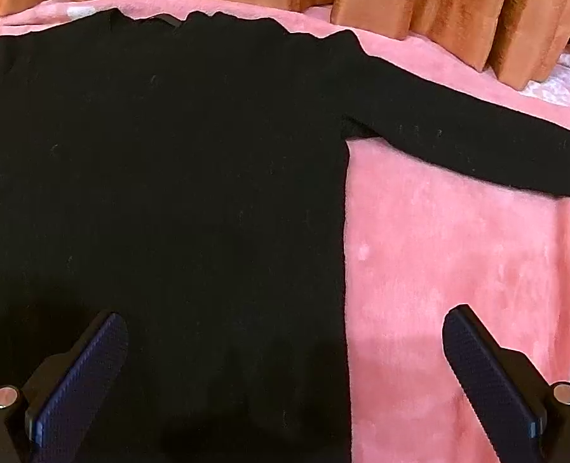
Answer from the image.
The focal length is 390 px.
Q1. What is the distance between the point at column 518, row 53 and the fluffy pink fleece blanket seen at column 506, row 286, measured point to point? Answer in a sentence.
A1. My estimate is 27.4 cm.

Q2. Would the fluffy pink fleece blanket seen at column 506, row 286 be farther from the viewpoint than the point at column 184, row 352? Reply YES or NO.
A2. YES.

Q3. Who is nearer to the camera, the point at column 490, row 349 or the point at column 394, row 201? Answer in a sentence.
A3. That's the point at column 490, row 349.

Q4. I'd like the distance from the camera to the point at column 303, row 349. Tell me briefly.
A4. Close to 21.6 cm.

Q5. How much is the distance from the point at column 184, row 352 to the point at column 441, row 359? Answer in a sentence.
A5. The distance is about 15.0 cm.

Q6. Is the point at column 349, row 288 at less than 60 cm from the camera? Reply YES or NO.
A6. YES.

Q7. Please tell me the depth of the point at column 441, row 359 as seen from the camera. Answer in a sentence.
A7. Its depth is about 21.6 cm.

